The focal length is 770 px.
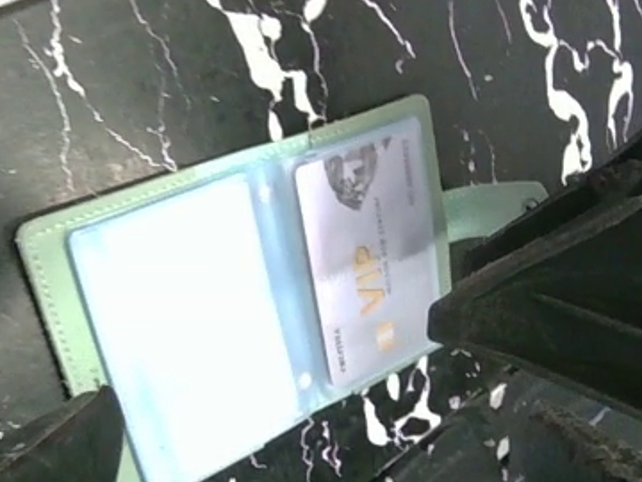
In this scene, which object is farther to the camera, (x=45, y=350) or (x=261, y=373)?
(x=261, y=373)

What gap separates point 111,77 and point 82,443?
134 mm

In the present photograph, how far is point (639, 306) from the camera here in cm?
20.9

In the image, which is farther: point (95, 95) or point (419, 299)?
point (419, 299)

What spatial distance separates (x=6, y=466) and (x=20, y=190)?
13.5cm

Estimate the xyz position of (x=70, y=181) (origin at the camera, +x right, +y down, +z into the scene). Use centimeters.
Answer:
(-7.2, -1.7, 22.5)

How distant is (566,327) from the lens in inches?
8.68

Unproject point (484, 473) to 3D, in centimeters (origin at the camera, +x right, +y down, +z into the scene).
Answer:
(8.1, 11.5, 37.3)

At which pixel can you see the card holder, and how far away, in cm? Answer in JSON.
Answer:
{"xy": [175, 320], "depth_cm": 24.4}

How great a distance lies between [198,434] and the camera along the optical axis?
256 mm

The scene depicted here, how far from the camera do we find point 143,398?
242 millimetres

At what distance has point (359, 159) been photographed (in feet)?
0.901

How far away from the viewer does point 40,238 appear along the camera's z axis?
0.218 metres

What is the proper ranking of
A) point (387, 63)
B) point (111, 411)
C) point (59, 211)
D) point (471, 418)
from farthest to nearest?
point (471, 418), point (387, 63), point (59, 211), point (111, 411)

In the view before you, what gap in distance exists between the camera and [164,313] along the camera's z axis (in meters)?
0.241

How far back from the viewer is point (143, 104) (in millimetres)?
235

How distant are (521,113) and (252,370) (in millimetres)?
167

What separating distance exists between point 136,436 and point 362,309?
0.312 feet
